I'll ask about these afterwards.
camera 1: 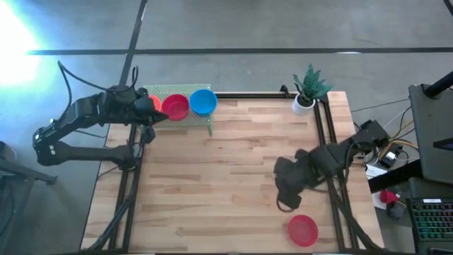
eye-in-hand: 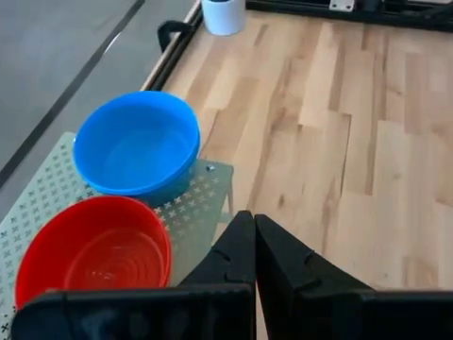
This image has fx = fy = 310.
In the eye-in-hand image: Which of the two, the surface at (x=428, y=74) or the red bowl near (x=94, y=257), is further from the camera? the surface at (x=428, y=74)
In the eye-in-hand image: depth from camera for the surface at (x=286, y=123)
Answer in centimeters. 54.5 centimetres
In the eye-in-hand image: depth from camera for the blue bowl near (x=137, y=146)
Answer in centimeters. 33.5 centimetres
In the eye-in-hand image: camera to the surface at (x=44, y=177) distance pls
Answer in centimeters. 34.7 centimetres
